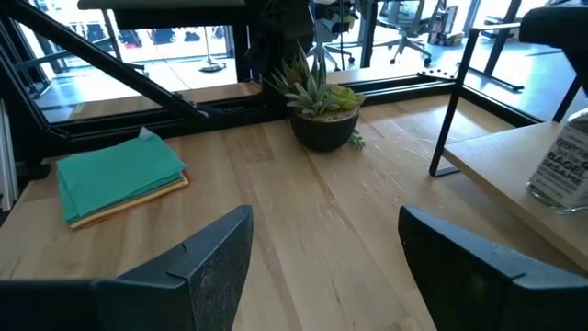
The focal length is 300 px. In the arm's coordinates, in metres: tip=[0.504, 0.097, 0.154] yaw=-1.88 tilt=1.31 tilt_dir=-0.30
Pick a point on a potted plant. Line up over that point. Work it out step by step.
Potted plant: at (325, 104)
Going straight down, the gripper lands: below the picture
Gap right in the picture ≈ 0.021 m
Gap up in the picture ≈ 0.285 m
Picture right, in the arm's axes = (cos(yaw), sin(yaw)) = (cos(-1.88), sin(-1.88)) = (-0.304, -0.953)
Picture up, in the arm's axes = (-sin(yaw), cos(yaw)) = (0.953, -0.304)
Move = gap right * picture right + gap up * picture up = 0.021 * (-0.304, -0.953) + 0.285 * (0.953, -0.304) = (0.265, -0.107) m
New position = tip + move = (0.504, 0.097) + (0.265, -0.107) = (0.769, -0.010) m
Length of the move = sqrt(0.265^2 + (-0.107)^2) = 0.286 m
Lined up before moving (within 0.02 m)? 0.286 >= 0.02, so no
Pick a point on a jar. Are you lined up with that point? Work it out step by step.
Jar: at (558, 182)
Going straight down, the gripper lands: below the picture
Gap right in the picture ≈ 0.235 m
Gap up in the picture ≈ 0.143 m
Picture right, in the arm's axes = (cos(yaw), sin(yaw)) = (cos(-1.88), sin(-1.88)) = (-0.304, -0.953)
Picture up, in the arm's axes = (-sin(yaw), cos(yaw)) = (0.953, -0.304)
Move = gap right * picture right + gap up * picture up = 0.235 * (-0.304, -0.953) + 0.143 * (0.953, -0.304) = (0.065, -0.267) m
New position = tip + move = (0.504, 0.097) + (0.065, -0.267) = (0.569, -0.170) m
Length of the move = sqrt(0.065^2 + (-0.267)^2) = 0.275 m
Lined up (within 0.02 m)? 0.275 >= 0.02, so no
